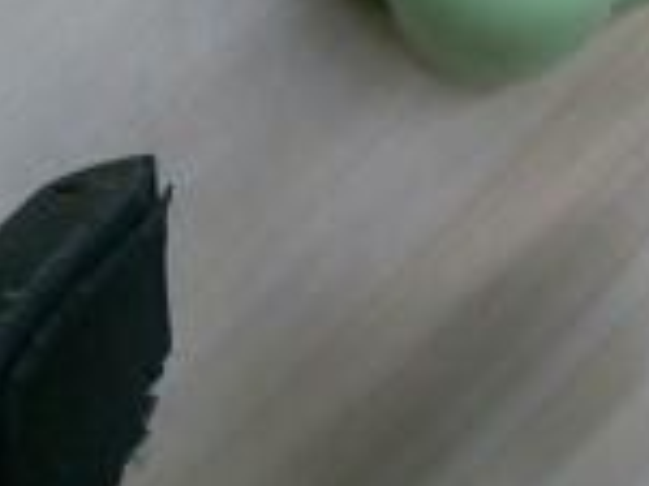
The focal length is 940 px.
Is the surface at (96,225) less than 5 cm away from where the picture was taken? Answer yes or no. -> no
please estimate depth for the surface at (440,329) -> approx. 13.3 cm
Estimate the true distance between the surface at (96,225) and the surface at (307,341). -> approx. 5.8 cm
